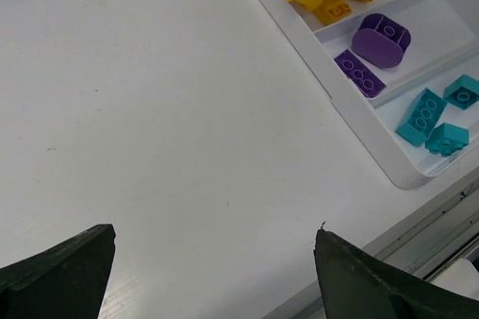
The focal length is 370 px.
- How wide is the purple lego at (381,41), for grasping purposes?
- 5.9cm.
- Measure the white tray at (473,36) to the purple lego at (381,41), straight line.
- 19.0cm.
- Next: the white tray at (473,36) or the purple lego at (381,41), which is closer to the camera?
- The purple lego.
